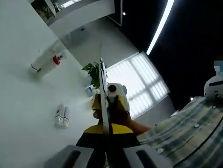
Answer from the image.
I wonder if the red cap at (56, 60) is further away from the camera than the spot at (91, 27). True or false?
false
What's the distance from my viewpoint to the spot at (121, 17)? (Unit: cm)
252.6 centimetres
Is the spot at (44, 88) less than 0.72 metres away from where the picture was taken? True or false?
true
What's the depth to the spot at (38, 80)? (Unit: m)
0.291 metres
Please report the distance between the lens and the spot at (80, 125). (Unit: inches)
18.3 inches
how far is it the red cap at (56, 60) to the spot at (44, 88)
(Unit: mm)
138 millimetres
